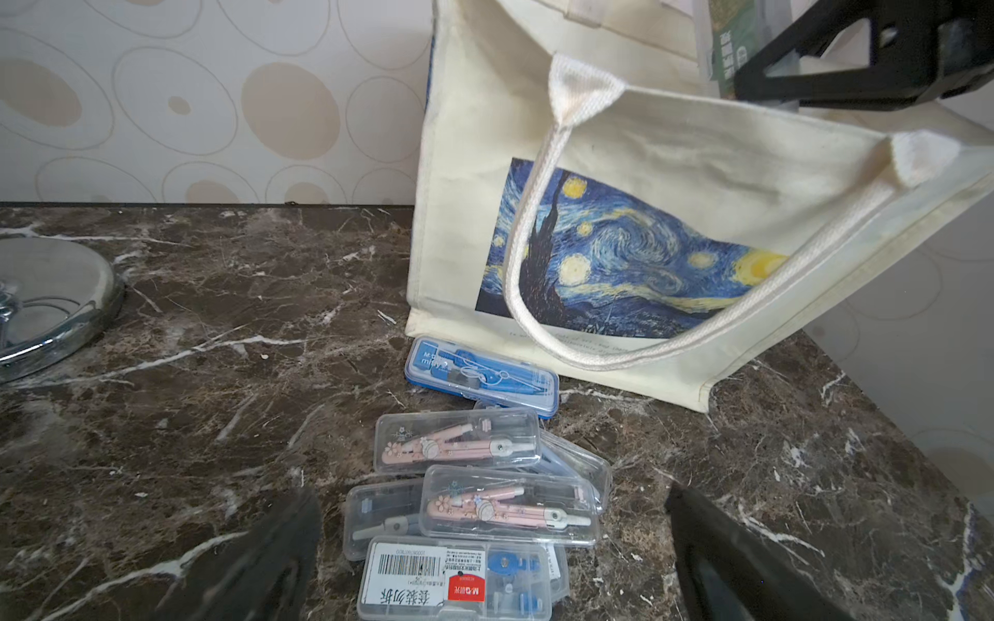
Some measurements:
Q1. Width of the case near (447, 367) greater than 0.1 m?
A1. nope

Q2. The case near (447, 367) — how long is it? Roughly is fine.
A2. 0.16 m

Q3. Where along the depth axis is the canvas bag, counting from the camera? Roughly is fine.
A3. 0.22 m

